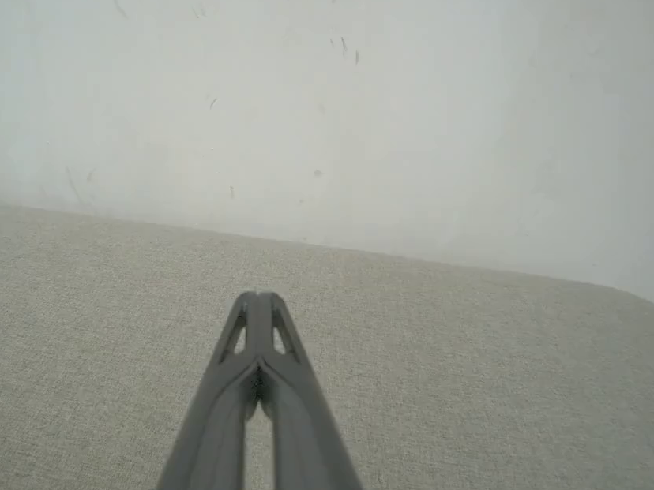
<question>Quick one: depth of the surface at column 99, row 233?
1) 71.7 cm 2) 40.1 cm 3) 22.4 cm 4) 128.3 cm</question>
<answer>2)</answer>
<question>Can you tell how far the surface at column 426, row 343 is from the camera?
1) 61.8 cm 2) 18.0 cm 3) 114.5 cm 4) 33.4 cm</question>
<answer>4)</answer>
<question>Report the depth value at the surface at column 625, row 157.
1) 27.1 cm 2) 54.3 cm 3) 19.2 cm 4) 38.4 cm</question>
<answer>2)</answer>
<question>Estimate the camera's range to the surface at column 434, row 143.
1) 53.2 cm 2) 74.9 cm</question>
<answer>1)</answer>
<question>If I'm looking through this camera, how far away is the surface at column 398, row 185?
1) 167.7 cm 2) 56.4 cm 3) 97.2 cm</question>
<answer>2)</answer>
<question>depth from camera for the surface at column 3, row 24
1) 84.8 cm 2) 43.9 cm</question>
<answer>2)</answer>
